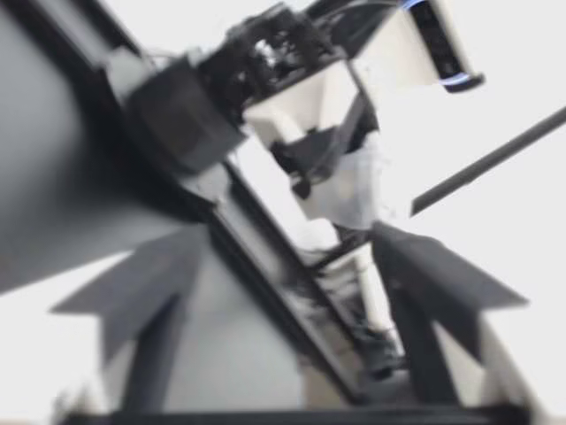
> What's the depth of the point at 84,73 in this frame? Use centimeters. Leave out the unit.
55
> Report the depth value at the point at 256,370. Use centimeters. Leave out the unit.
53
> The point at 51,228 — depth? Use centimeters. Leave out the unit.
39
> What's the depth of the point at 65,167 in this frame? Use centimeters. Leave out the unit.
44
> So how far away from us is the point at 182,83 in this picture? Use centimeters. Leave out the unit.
54
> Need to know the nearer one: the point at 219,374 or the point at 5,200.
point at 5,200
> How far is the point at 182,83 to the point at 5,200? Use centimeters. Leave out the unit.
22
